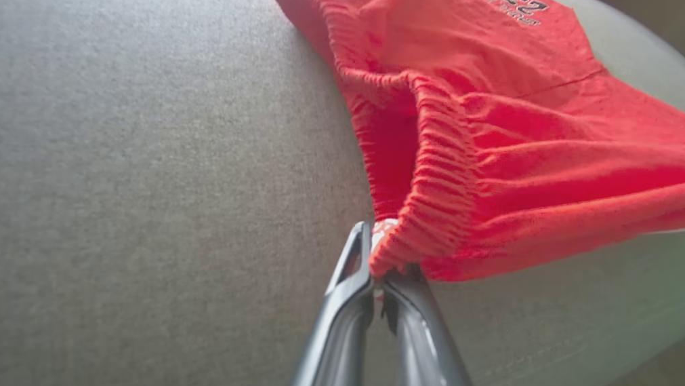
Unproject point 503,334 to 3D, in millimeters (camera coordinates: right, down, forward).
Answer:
(73, 64, 141)

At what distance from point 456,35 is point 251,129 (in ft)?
0.44

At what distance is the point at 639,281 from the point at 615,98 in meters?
0.12

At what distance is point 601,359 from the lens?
0.16 m

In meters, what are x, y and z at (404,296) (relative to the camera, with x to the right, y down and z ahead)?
(0.015, 0.024, 0.076)

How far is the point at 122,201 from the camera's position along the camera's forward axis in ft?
0.38

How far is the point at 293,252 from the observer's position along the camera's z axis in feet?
0.41

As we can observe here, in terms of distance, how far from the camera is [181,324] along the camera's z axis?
0.354ft

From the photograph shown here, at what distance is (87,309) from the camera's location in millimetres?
102

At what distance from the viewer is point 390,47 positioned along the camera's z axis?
172mm

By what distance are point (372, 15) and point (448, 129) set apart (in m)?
0.09

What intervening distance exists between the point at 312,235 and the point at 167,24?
0.12 m

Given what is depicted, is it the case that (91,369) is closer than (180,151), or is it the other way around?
(91,369)

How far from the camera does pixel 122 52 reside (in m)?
0.15

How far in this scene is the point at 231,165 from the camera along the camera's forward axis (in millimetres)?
133

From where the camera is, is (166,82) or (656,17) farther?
(656,17)

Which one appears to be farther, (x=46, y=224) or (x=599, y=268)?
(x=599, y=268)

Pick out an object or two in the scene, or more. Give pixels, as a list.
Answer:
- gathered elastic waistband (431,169)
